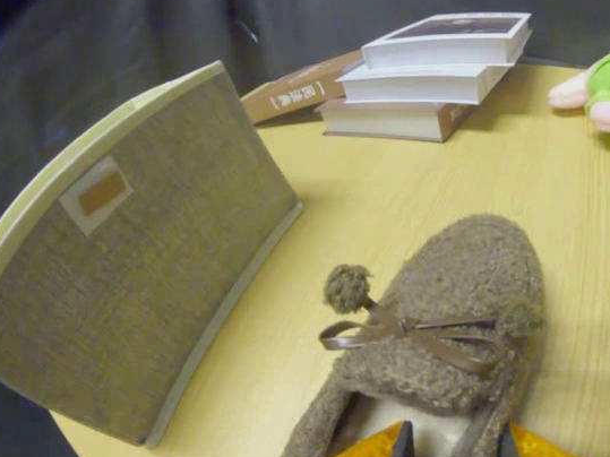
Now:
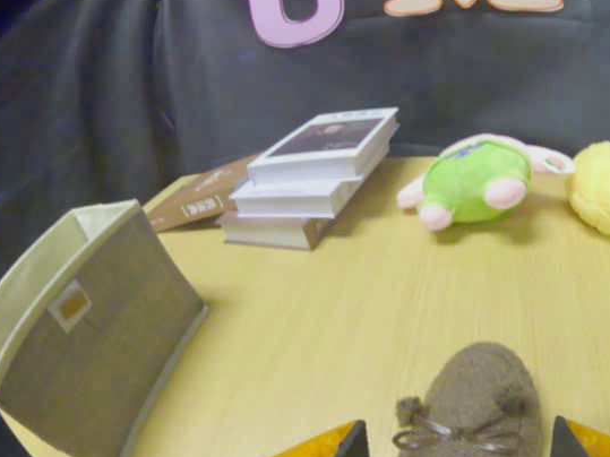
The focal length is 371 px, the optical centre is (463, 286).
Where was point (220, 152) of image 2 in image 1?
[312, 58]
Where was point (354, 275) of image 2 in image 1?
[508, 175]
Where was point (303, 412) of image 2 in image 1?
hidden
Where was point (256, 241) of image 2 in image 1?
[368, 131]
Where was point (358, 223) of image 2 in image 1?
[498, 119]
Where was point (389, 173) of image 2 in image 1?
[529, 76]
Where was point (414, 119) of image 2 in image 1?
[543, 37]
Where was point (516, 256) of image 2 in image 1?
out of view
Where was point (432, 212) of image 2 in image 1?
out of view
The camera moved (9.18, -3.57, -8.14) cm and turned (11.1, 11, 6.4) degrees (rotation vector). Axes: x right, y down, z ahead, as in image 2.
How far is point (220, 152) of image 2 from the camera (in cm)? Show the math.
In image 1: (312, 58)
Lens distortion: too large to triangulate
Estimated depth ≈ 82.7 cm
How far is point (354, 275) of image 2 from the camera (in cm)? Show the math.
In image 1: (508, 175)
Lens distortion: too large to triangulate
Estimated depth ≈ 41.1 cm
